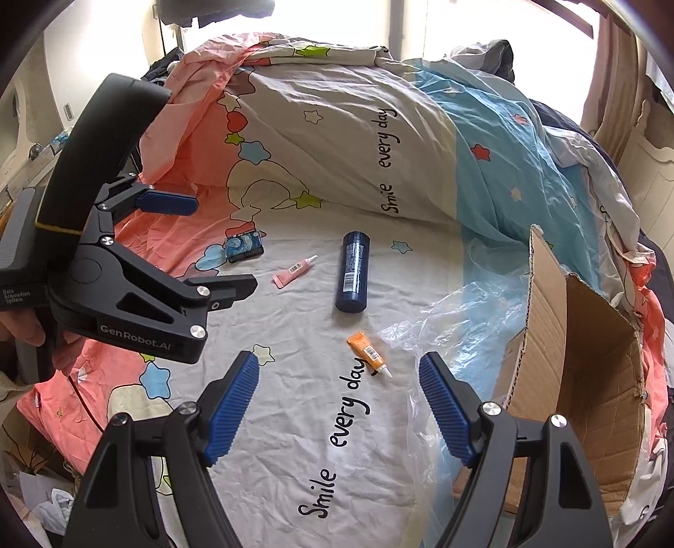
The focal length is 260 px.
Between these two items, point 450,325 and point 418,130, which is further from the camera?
point 418,130

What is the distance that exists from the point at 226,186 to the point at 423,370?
21.64 inches

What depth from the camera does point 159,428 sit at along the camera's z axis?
6.5 cm

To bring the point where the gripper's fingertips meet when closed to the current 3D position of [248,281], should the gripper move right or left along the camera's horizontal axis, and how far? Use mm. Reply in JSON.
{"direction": "left", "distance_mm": 56}

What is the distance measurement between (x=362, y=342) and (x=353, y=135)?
1.086ft

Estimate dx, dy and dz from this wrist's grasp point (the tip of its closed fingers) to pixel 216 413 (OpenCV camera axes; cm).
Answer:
(-4.3, 0.7, -5.4)

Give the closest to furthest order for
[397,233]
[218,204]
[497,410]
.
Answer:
[497,410], [397,233], [218,204]

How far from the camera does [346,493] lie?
0.22m

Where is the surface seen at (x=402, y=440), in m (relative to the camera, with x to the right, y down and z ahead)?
(0.075, 0.176, 0.256)

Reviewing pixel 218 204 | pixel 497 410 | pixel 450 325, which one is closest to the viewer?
pixel 497 410

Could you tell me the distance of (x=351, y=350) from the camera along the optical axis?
0.32 m

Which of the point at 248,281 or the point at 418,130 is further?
the point at 418,130

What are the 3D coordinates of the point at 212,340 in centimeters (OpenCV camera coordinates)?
(-17.6, 7.3, 32.9)

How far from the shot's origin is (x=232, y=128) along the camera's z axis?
40.9 cm

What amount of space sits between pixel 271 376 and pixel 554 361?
0.989ft

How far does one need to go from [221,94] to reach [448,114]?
42.6 cm

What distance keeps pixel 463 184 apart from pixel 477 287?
173 millimetres

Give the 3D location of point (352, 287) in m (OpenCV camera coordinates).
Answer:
(0.020, -0.002, 0.347)

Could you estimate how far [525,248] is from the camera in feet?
1.32

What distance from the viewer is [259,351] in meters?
0.32

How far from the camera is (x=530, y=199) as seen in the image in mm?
340

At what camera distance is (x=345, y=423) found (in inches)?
10.70

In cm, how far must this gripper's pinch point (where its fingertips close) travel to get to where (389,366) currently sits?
20.2

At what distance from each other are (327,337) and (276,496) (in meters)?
0.21

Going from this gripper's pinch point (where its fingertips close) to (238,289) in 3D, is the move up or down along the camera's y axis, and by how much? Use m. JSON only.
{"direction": "up", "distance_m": 0.036}

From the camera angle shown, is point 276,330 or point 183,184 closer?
point 276,330

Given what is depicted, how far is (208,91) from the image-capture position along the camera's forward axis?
1.125 feet
